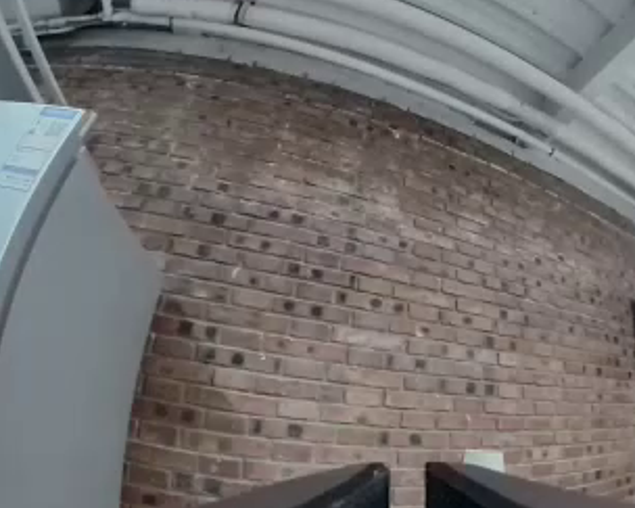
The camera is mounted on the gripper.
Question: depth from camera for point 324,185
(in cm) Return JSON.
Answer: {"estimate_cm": 115.4}

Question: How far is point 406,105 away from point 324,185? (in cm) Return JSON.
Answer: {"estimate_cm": 66.7}

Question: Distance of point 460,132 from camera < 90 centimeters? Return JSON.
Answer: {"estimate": false}

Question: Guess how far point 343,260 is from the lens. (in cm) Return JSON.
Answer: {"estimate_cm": 103.4}

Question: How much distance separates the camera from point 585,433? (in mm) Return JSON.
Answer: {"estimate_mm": 837}

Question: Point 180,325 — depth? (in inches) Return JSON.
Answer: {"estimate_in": 34.8}

